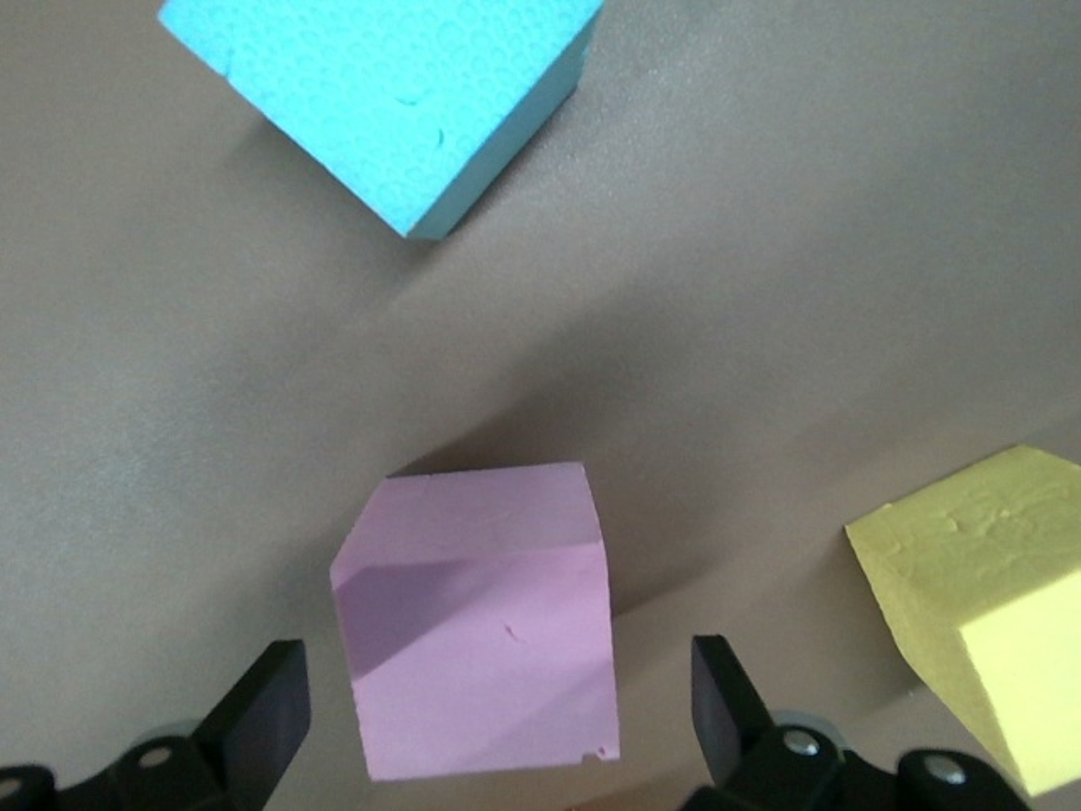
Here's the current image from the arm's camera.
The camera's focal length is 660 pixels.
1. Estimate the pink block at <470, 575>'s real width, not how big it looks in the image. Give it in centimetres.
about 6.1 cm
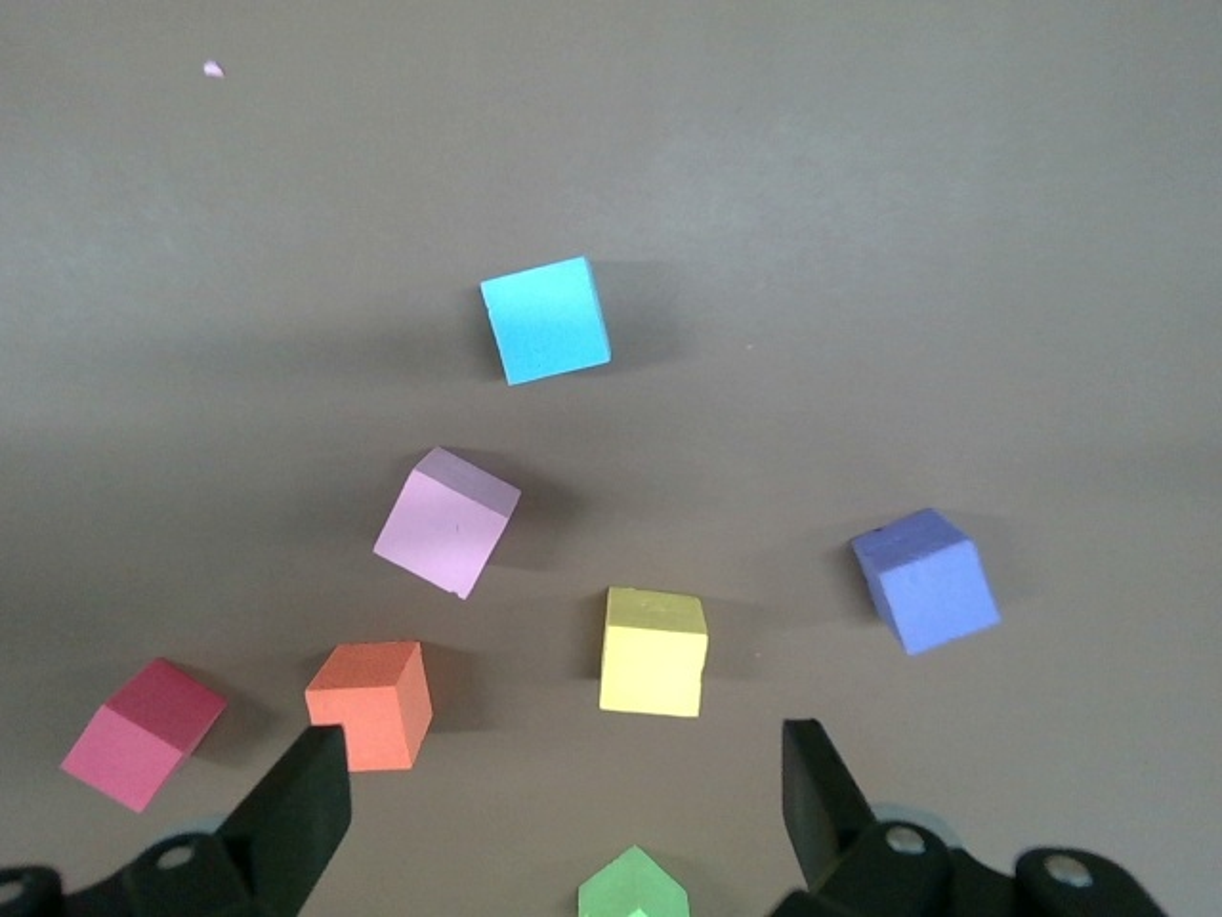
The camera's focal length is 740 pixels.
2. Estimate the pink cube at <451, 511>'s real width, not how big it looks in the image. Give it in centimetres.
about 6.1 cm
